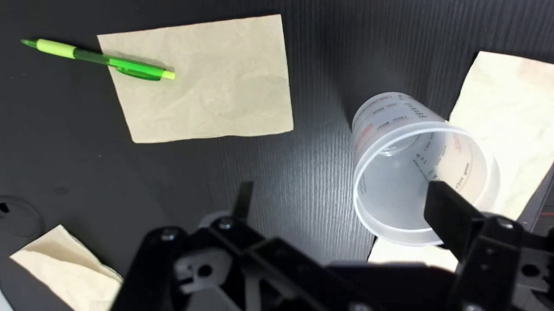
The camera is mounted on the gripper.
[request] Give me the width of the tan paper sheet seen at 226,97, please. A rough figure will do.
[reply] 105 mm
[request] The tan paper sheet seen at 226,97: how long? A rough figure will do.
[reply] 164 mm
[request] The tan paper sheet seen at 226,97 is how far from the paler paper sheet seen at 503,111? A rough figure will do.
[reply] 249 mm
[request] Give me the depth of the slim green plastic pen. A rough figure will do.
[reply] 285 mm
